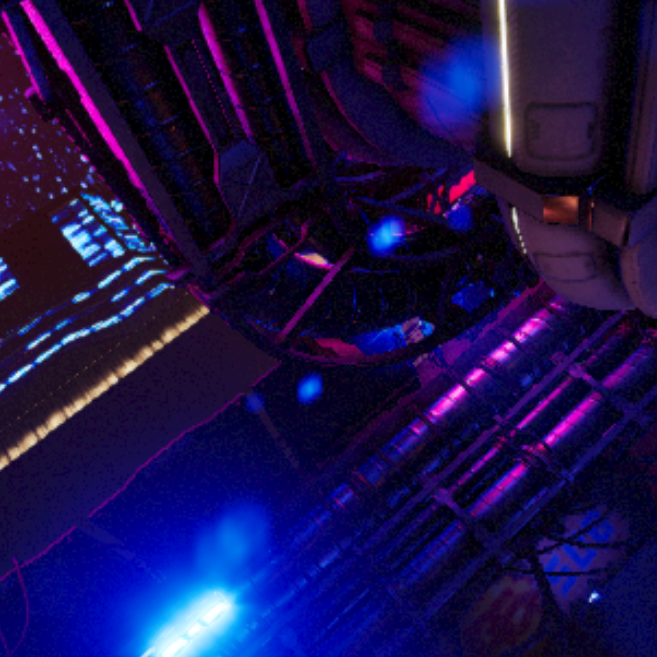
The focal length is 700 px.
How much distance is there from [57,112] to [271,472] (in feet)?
37.2

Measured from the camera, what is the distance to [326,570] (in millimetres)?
17946

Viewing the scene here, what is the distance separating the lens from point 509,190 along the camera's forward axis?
6.62 metres

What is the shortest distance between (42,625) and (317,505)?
7.03m

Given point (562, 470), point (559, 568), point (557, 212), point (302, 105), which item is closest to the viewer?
point (557, 212)

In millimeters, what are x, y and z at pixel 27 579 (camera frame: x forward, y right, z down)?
(14520, -6171, 5151)

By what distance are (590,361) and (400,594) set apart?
338 inches

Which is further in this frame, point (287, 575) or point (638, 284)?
point (287, 575)

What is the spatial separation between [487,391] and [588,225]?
43.9ft

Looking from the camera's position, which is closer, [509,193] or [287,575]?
[509,193]

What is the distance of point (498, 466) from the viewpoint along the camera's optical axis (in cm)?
1884

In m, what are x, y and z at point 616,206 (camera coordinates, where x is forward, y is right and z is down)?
(5.90, 2.46, -1.04)

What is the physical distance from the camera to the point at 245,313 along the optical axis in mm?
11506

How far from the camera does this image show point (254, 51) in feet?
27.6

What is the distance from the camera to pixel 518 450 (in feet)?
60.7

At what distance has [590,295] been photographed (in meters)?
8.00

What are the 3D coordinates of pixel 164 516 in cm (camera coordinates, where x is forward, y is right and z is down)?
(1631, -378, 435)

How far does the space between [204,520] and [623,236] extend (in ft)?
45.2

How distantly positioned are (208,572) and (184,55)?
45.2 feet

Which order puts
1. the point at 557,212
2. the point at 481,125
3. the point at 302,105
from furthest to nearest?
the point at 302,105 → the point at 481,125 → the point at 557,212

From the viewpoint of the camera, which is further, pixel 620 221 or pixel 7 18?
pixel 7 18

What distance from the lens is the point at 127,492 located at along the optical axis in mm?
14918

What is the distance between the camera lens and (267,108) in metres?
9.01
